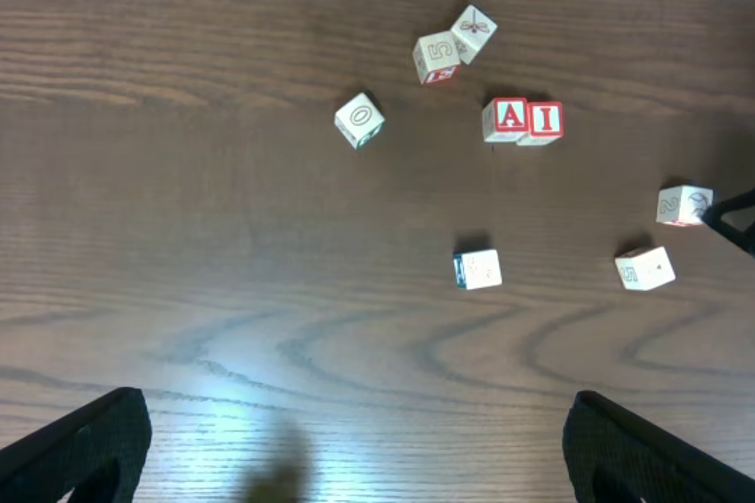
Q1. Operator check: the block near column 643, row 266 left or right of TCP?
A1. right

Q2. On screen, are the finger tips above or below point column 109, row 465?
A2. above

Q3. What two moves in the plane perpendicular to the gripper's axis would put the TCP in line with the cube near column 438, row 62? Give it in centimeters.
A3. right 7.2 cm, up 4.8 cm

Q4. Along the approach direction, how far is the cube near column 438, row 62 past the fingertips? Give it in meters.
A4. 0.343 m

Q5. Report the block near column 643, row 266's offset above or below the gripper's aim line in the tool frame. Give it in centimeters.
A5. down 11.0 cm

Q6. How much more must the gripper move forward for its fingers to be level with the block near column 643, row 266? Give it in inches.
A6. 10.8 in

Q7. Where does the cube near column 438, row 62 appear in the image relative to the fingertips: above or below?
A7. above

